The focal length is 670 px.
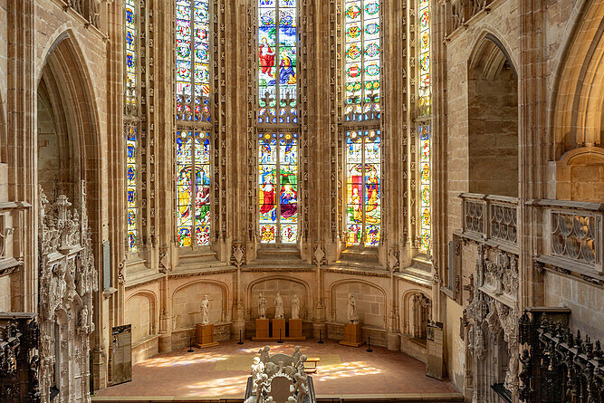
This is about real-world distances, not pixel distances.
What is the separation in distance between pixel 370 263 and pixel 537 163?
10.6 meters

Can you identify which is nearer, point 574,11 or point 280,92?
point 574,11

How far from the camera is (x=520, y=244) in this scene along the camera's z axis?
10.6m

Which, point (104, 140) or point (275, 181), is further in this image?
point (275, 181)

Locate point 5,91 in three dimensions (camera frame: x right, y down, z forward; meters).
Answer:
(-4.52, -1.69, 10.06)

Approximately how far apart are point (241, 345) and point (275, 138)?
652 centimetres

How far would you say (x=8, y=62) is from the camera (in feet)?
33.4

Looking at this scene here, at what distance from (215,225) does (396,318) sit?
6.17 meters

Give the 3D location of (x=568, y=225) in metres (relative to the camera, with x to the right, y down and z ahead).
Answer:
(3.62, 0.32, 9.21)

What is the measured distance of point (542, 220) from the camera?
1008 centimetres

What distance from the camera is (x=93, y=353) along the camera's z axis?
51.1 feet

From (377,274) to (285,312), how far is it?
10.8 feet

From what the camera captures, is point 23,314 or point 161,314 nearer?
point 23,314

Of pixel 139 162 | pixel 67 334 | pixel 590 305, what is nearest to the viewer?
pixel 590 305

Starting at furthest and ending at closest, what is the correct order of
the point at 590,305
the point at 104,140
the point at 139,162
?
the point at 139,162 → the point at 104,140 → the point at 590,305

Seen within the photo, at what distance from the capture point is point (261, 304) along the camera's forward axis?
20.7 meters

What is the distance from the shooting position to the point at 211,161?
20822 millimetres

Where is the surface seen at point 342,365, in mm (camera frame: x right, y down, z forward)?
(1073, 4344, 17894)

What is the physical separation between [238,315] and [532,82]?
13.0 m

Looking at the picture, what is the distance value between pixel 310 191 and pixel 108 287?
758cm

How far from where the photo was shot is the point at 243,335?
20731 mm

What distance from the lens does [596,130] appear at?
979cm

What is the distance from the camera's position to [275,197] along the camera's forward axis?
2138 centimetres
